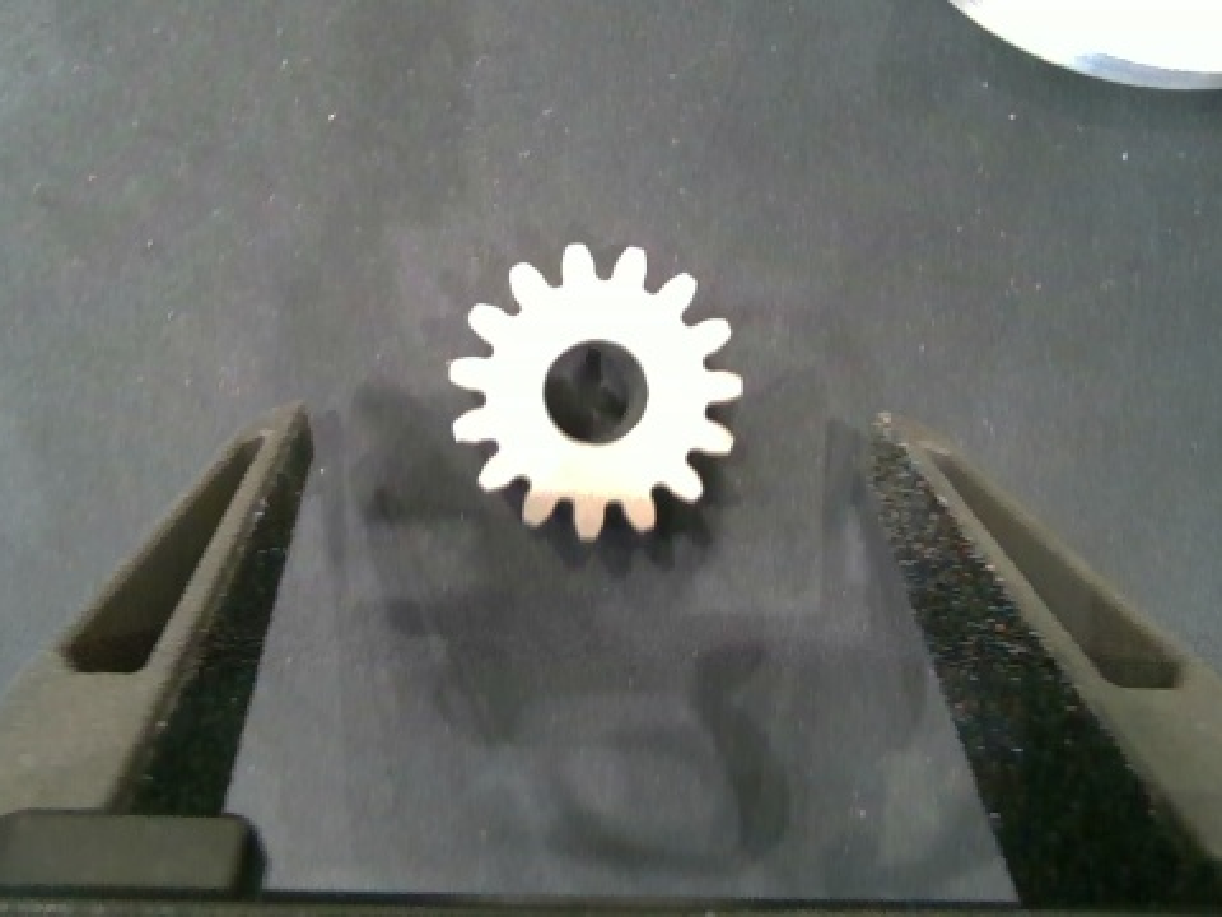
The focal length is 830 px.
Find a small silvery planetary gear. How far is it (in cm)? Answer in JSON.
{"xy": [596, 317], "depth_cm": 12.1}
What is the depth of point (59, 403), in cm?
14.3
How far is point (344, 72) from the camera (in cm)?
13.9
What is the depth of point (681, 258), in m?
0.14
